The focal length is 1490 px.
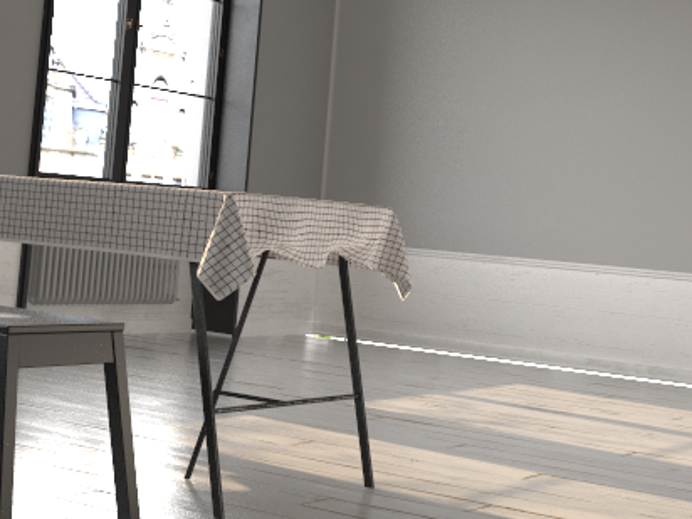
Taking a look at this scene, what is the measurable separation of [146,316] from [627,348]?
2.71 meters

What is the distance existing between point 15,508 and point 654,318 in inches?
214

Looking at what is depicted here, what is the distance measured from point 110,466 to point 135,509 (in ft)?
2.43

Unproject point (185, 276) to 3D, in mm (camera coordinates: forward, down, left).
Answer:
(8870, 97, 954)

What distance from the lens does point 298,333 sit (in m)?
9.39

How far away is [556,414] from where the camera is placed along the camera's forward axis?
642 centimetres

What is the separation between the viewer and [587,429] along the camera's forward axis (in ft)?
19.7

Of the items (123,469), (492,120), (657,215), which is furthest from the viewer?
(492,120)

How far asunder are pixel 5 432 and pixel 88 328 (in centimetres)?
34

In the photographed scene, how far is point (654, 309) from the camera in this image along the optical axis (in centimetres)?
840

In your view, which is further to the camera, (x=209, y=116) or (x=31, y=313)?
(x=209, y=116)

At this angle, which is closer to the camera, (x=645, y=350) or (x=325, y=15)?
(x=645, y=350)

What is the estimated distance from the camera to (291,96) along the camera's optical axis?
30.0 feet

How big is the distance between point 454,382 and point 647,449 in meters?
1.88

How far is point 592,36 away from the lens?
8607 mm

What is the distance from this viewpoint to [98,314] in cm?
823

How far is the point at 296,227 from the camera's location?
383 centimetres

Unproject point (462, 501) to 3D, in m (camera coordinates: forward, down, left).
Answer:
(4.20, 0.65, -0.32)

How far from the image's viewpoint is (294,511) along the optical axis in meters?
3.85

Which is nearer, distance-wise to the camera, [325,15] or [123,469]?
[123,469]

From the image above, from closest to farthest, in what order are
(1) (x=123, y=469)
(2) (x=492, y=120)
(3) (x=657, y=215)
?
(1) (x=123, y=469) < (3) (x=657, y=215) < (2) (x=492, y=120)

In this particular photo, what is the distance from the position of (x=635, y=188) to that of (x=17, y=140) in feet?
11.4

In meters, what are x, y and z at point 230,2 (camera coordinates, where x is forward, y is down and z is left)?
(8.84, -1.54, 0.69)
